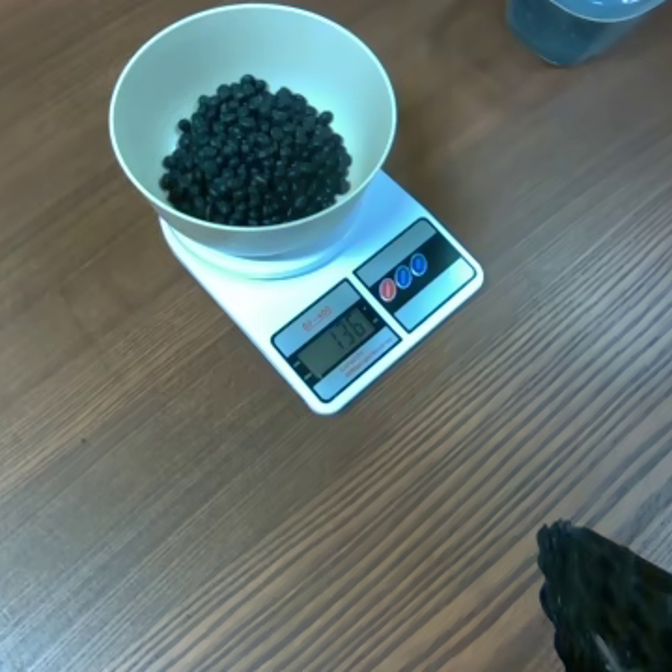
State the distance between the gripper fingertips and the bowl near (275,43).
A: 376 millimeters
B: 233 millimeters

A

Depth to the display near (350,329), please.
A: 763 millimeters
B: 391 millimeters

B

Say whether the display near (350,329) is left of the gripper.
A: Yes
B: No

B

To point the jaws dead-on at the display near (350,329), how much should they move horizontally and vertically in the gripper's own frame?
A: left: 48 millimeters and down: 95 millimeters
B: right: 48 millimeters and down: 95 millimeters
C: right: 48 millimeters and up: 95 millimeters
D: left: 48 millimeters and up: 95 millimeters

B

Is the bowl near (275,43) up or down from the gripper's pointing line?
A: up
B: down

A

